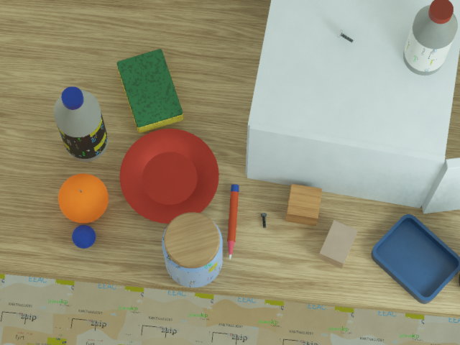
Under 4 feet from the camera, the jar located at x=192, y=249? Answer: no
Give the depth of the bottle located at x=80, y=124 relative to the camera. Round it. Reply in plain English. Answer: The range from the camera to the bottle located at x=80, y=124 is 6 feet.
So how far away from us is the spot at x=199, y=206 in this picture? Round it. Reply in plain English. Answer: The camera is separated from the spot at x=199, y=206 by 6 feet.
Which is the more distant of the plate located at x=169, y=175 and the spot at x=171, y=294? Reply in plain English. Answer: Of the pair the plate located at x=169, y=175 and the spot at x=171, y=294, the one farther out is the spot at x=171, y=294.
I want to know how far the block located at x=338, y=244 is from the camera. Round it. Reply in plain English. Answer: The estimated depth of the block located at x=338, y=244 from the camera is 6 feet.
